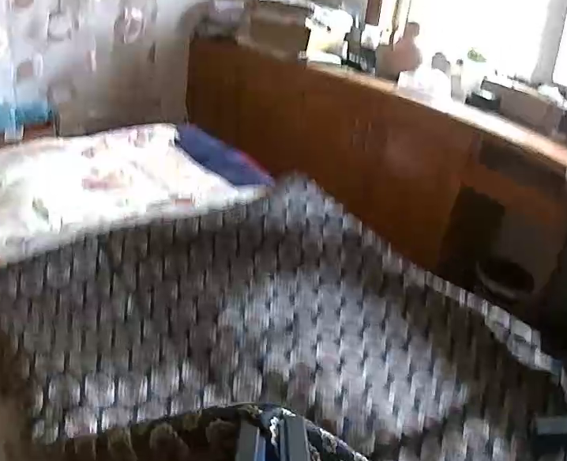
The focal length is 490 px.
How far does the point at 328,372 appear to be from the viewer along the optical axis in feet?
0.886

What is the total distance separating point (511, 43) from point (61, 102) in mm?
1778

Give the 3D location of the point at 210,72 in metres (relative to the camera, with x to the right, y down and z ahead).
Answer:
(-0.318, -0.715, 2.108)

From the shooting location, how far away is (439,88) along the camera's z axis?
1.484 metres

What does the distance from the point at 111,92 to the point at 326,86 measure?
3.136ft

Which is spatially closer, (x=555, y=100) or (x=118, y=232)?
(x=118, y=232)

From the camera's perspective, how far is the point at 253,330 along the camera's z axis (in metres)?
0.293

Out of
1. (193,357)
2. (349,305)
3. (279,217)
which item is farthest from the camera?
(279,217)

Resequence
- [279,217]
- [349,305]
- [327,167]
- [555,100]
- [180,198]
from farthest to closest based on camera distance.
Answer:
[327,167]
[555,100]
[180,198]
[279,217]
[349,305]

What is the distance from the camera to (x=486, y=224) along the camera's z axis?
4.841ft

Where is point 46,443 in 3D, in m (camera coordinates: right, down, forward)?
(-0.117, 0.099, 0.202)

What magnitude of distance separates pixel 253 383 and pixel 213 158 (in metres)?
1.091

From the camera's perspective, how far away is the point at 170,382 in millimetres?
251

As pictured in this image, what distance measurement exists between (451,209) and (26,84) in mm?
1649

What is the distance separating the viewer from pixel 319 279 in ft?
1.132

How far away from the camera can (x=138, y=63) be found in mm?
2032

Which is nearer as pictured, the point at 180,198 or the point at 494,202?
the point at 180,198

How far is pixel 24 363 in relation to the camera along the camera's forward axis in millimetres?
237

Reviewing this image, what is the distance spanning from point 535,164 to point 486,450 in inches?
46.13

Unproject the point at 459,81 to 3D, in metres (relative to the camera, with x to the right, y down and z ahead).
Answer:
(0.605, -0.538, 1.587)

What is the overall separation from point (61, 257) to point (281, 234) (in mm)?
161

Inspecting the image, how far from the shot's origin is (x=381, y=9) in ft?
6.130
